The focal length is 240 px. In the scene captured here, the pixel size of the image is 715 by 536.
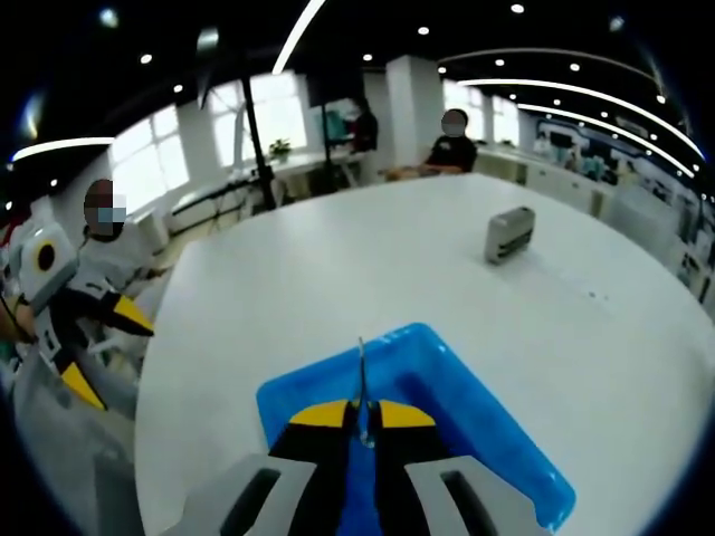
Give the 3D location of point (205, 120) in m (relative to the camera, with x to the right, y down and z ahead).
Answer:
(-2.454, -2.602, 2.414)

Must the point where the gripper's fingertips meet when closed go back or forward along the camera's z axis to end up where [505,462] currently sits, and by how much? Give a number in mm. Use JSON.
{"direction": "back", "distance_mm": 35}

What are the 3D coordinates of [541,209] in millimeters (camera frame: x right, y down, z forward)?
(513, -216, 503)

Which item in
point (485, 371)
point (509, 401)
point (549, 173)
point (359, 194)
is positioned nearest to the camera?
point (509, 401)

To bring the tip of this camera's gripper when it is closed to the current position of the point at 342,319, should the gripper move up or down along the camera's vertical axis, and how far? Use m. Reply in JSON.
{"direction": "up", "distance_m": 0.025}

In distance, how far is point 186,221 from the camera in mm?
3112

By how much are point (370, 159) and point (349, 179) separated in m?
0.320

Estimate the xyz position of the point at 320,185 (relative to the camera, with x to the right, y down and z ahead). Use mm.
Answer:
(-435, -1055, 2333)

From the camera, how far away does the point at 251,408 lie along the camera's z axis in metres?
0.167

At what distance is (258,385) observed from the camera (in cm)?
18.5

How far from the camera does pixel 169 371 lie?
0.194 meters

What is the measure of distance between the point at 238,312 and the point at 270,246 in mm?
185

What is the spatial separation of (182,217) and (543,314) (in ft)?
14.619

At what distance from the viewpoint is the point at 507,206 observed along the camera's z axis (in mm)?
515

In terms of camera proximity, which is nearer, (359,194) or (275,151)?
(359,194)

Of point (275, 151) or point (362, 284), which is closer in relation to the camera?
point (362, 284)

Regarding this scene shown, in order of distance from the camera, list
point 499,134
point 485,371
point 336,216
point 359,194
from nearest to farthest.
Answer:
point 485,371, point 336,216, point 359,194, point 499,134

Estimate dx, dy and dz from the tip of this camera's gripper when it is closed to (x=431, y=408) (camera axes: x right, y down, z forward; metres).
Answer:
(0.048, 0.030, 0.028)

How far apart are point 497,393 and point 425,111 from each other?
3.869 meters

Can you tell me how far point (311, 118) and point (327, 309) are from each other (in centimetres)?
413.1

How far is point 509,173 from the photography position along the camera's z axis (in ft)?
7.636

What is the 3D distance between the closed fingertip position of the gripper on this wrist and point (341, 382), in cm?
3.3

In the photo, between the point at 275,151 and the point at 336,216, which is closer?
the point at 336,216

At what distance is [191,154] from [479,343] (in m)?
4.276

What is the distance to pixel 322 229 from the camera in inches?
17.87

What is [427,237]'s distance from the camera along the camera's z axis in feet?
1.270

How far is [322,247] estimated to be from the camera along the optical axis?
1.285 feet
